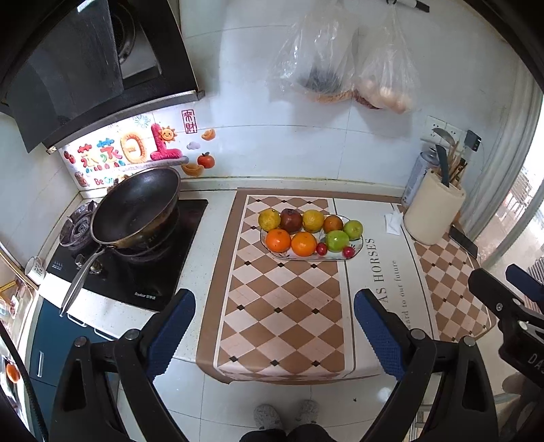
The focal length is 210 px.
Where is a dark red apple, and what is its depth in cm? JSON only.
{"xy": [291, 219], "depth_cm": 53.3}
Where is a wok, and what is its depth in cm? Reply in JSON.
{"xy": [136, 211], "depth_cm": 56.5}
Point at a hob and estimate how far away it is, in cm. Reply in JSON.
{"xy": [136, 269], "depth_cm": 49.8}
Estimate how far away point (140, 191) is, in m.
0.576
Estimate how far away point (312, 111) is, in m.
0.506
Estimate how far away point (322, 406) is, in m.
0.798
